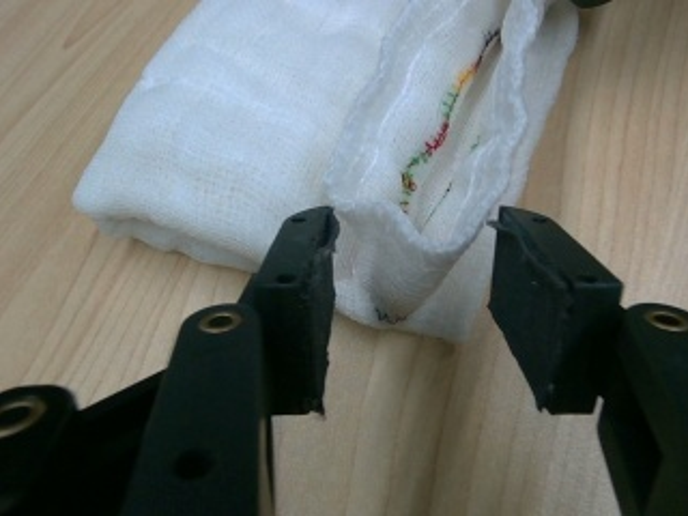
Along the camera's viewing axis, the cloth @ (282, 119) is 14.1 cm out.
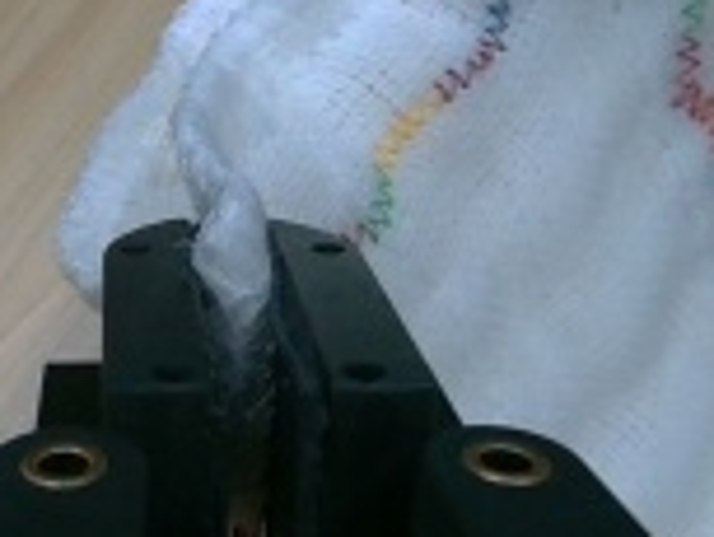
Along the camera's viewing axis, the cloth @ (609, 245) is 15.9 cm out.
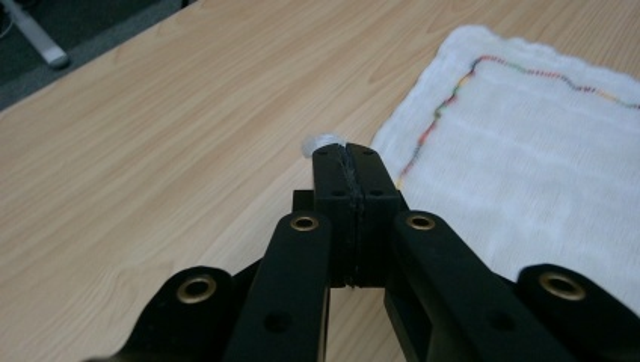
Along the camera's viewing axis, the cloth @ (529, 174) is 19.2 cm out.
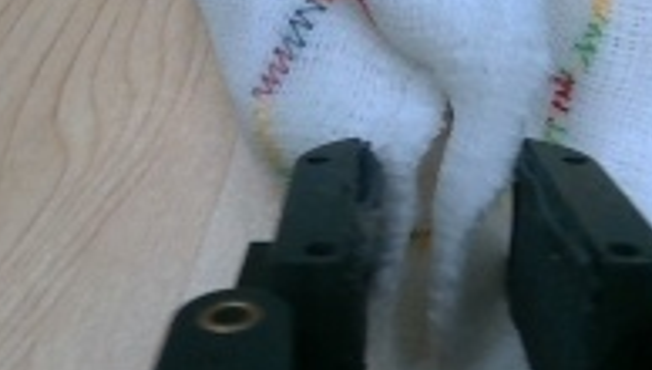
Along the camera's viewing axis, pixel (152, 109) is 14.7 cm out.
